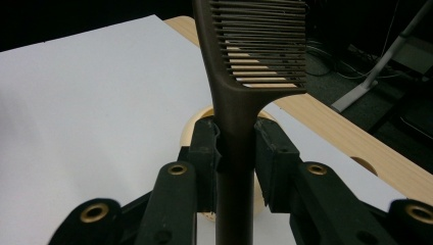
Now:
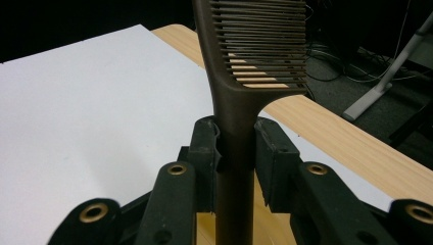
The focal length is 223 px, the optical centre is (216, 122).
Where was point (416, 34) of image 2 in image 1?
[400, 36]
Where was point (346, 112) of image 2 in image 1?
[333, 105]
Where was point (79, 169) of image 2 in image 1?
[117, 123]
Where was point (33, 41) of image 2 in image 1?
[50, 23]
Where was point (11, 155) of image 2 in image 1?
[66, 111]
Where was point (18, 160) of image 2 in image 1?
[72, 115]
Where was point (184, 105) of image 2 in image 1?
[193, 82]
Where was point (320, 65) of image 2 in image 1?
[313, 61]
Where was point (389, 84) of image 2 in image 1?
[375, 81]
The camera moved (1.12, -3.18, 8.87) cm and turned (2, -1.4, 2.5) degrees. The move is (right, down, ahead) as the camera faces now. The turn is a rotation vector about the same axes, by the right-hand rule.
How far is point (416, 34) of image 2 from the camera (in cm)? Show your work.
Same point in image 1: (400, 36)
Lens distortion: small
With the camera's turn undone = (400, 36) rotated by (-2, 1.4, -2.5) degrees = (403, 35)
Disparity in x = 403 - 416 = -13 px
Pixels from centre = 403 - 216 = 187 px
Depth = (focal length * move right - pixels from centre * move ahead) / disparity = (223 * 1.12 - 187 * 8.87) / (-13) = (249.76 - 1658.69) / (-13) = -1408.93 / (-13) = 108.4 cm
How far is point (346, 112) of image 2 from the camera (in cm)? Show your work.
Same point in image 1: (333, 105)
Lens distortion: small
With the camera's turn undone = (333, 105) rotated by (-2, 1.4, -2.5) degrees = (339, 107)
Disparity in x = 339 - 346 = -7 px, too small to triangulate
Depth by eye ~ 120.8 cm
